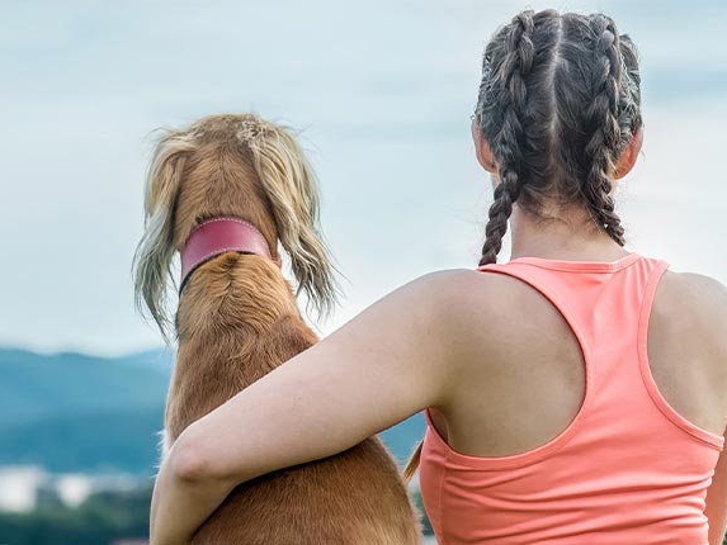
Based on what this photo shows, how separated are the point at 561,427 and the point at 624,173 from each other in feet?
1.75

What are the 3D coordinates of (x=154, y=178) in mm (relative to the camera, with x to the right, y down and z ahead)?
(-505, -228, 4293)

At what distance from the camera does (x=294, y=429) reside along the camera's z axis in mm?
2796

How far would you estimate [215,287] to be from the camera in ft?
13.0

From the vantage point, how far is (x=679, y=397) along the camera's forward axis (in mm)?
2920

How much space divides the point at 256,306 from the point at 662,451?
1272mm

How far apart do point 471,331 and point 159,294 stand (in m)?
1.53

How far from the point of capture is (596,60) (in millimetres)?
2997

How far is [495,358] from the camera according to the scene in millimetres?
2803

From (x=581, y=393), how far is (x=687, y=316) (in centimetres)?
24

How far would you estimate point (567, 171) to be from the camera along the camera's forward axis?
2.97 m

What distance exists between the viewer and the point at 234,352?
379cm

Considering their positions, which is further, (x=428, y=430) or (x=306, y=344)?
(x=306, y=344)

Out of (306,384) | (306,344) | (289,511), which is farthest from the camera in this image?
(306,344)

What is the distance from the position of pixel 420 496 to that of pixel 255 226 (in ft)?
3.83

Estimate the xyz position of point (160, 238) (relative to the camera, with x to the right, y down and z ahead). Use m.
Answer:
(-0.48, -0.08, 4.20)

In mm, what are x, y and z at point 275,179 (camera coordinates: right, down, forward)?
(-208, -221, 4221)

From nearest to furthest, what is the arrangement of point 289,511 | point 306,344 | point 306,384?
point 306,384, point 289,511, point 306,344

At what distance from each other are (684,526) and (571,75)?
2.54 feet

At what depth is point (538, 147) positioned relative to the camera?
297 centimetres

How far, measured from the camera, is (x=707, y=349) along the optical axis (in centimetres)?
296

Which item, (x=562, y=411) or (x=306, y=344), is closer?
(x=562, y=411)

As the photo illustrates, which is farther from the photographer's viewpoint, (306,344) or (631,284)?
(306,344)
